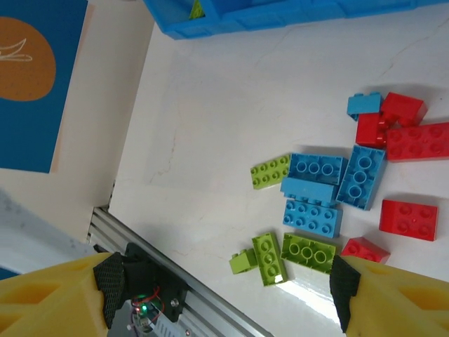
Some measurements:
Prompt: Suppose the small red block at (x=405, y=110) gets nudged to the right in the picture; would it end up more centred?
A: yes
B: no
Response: B

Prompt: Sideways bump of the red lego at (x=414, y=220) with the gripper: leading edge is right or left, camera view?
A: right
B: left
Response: A

